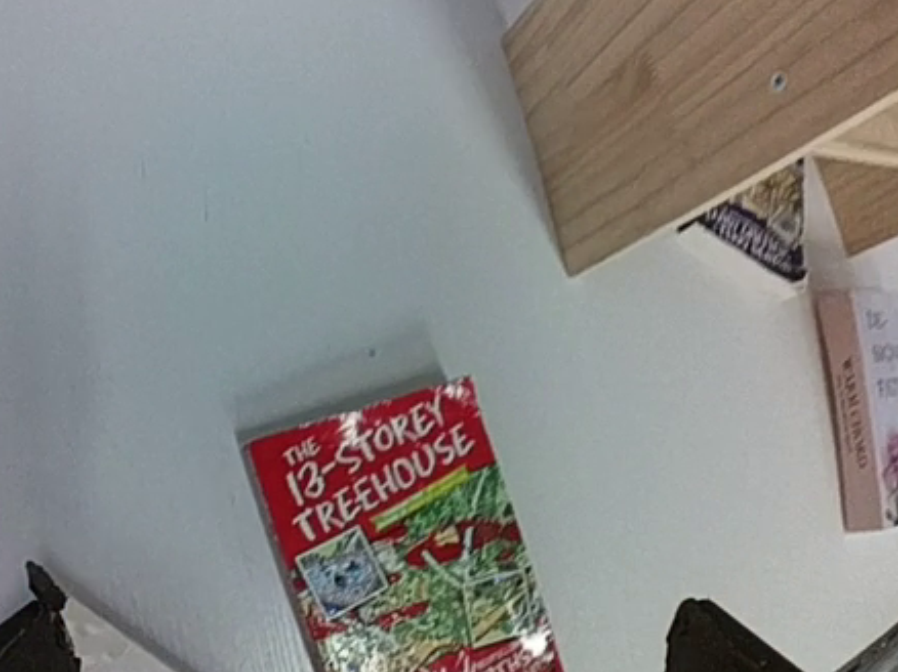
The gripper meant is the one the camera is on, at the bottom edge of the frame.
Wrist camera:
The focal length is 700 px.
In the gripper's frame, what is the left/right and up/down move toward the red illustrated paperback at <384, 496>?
Right 0.004 meters, then down 0.166 meters
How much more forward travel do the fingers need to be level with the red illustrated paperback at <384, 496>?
Roughly 0.220 meters
